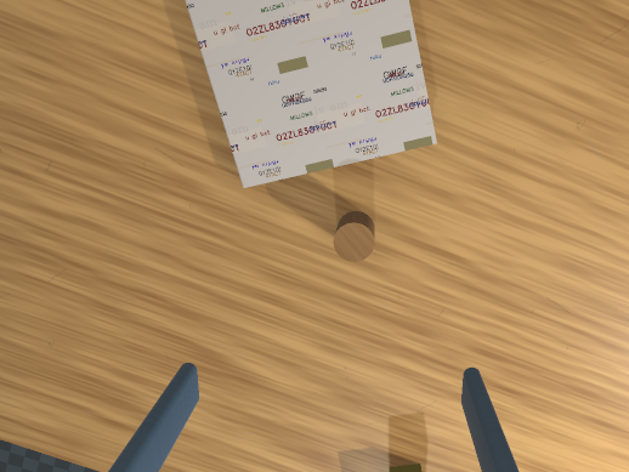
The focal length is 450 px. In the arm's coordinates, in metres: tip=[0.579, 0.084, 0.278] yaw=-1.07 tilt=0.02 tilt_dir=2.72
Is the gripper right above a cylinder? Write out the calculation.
Cylinder: at (355, 237)
Where the gripper would land: (358, 210)
Gap right in the picture: about -0.001 m
Gap up in the picture: about -0.010 m
Picture right, in the arm's axes = (cos(yaw), sin(yaw)) = (cos(-1.07), sin(-1.07)) = (0.480, -0.877)
Picture up, in the arm's axes = (-sin(yaw), cos(yaw)) = (0.877, 0.480)
Move = gap right * picture right + gap up * picture up = -0.001 * (0.480, -0.877) + (-0.010) * (0.877, 0.480) = (-0.009, -0.004) m
New position = tip + move = (0.579, 0.084) + (-0.009, -0.004) = (0.570, 0.080) m
Distance to move = sqrt((-0.009)^2 + (-0.004)^2) = 0.010 m
Lined up (within 0.02 m)? 0.010 < 0.02, so yes
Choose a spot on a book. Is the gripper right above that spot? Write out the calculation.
Book: at (304, 37)
Where the gripper would land: (358, 210)
Gap right in the picture: about -0.035 m
Gap up in the picture: about 0.116 m
Picture right, in the arm's axes = (cos(yaw), sin(yaw)) = (cos(-1.07), sin(-1.07)) = (0.480, -0.877)
Picture up, in the arm's axes = (-sin(yaw), cos(yaw)) = (0.877, 0.480)
Move = gap right * picture right + gap up * picture up = -0.035 * (0.480, -0.877) + 0.116 * (0.877, 0.480) = (0.085, 0.086) m
New position = tip + move = (0.579, 0.084) + (0.085, 0.086) = (0.664, 0.170) m
Distance to move = sqrt(0.085^2 + 0.086^2) = 0.121 m
Lined up (within 0.02 m)? 0.121 >= 0.02, so no
